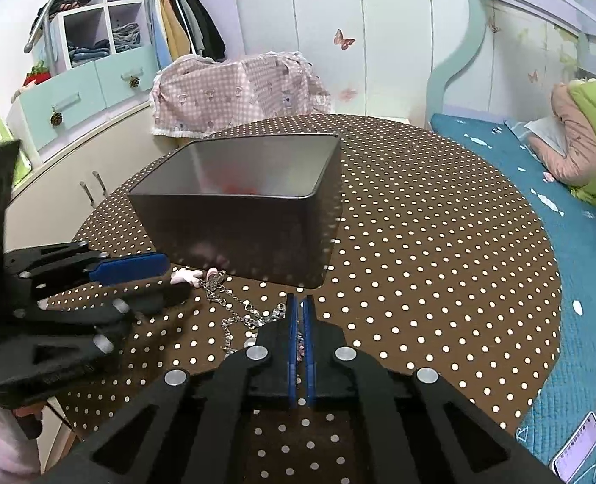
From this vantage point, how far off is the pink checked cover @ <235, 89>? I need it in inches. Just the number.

33.1

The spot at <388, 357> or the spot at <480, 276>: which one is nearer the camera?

spot at <388, 357>

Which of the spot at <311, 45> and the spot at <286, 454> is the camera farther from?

spot at <311, 45>

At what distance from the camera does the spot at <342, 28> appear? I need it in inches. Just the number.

43.3

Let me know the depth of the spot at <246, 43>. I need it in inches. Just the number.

49.7

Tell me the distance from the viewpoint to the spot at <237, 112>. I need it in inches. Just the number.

35.1

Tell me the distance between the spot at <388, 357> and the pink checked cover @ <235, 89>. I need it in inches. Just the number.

39.2

